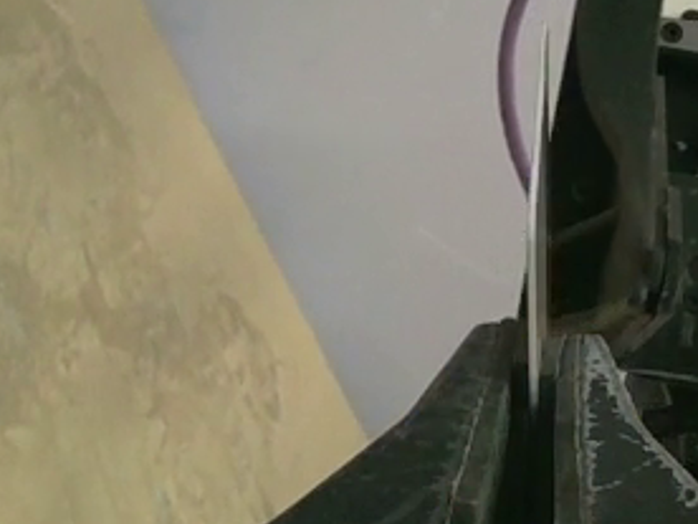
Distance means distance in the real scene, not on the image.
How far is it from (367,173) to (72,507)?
1.131 ft

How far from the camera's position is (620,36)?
0.824 feet

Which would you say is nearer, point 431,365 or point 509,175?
point 509,175

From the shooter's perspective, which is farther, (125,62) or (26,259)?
(125,62)

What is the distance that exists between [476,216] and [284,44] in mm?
161

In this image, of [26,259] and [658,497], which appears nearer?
[658,497]

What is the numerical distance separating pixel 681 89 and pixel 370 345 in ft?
1.621

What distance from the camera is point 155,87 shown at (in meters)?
0.614

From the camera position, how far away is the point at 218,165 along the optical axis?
65.8 centimetres

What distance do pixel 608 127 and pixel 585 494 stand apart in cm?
15.6

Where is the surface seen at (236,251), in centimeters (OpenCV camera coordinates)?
(-5.9, -0.7, 63.8)

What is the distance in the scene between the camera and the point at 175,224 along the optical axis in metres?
0.574

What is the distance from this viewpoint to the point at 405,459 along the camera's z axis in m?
0.097

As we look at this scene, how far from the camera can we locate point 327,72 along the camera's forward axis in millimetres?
687

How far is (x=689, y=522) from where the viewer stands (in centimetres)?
7.9

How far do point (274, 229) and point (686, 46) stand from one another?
48.0 centimetres

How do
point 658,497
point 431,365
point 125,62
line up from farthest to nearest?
point 431,365 > point 125,62 > point 658,497

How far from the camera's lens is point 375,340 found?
747 mm

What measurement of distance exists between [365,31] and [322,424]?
0.777 ft

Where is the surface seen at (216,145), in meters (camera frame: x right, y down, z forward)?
(-0.075, -0.070, 0.671)

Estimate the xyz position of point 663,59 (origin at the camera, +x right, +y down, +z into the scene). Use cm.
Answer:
(8.1, -5.2, 27.0)

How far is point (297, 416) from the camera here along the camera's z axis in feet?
2.065

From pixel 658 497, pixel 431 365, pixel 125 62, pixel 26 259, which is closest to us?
pixel 658 497
